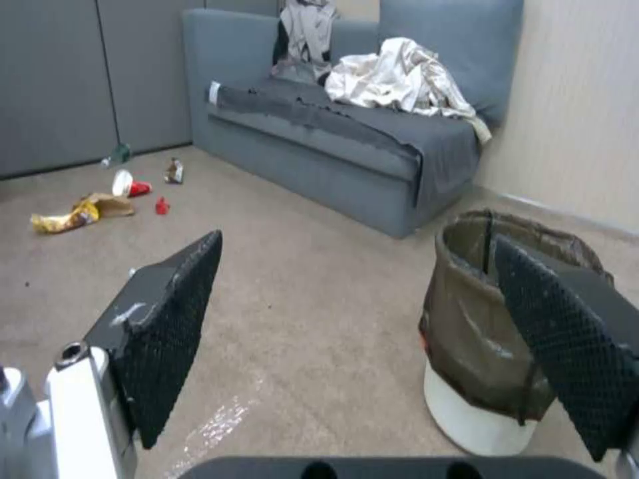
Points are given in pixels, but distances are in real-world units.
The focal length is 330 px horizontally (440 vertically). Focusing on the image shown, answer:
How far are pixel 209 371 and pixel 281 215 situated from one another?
65.9cm

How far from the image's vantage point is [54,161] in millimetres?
1466

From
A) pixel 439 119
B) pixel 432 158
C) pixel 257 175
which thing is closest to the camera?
pixel 432 158

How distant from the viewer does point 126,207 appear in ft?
3.81

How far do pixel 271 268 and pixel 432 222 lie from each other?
66.8cm

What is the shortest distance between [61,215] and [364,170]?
106.3cm

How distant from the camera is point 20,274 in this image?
0.84m

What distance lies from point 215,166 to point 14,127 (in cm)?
80.1

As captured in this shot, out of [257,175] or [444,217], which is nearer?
[444,217]

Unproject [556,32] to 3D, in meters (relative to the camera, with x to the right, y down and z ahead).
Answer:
(0.959, -0.646, 1.297)

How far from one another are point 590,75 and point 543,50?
0.19 metres

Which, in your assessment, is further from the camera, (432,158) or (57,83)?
(57,83)

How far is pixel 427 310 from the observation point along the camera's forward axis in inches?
23.06

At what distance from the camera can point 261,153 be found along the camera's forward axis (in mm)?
1499

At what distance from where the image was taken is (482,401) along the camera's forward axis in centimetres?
49.6

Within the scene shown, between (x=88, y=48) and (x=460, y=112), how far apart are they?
1640 mm

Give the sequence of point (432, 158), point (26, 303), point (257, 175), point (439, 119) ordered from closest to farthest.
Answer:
point (26, 303)
point (432, 158)
point (439, 119)
point (257, 175)

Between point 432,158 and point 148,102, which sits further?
point 148,102

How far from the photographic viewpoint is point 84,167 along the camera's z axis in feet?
4.98

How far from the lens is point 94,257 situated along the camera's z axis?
926mm

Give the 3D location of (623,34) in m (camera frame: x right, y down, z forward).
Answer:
(1.119, -0.583, 1.185)

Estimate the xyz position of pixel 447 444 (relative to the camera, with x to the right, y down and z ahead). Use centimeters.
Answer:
(21.9, 25.2, 54.9)

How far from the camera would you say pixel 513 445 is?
50.5 centimetres
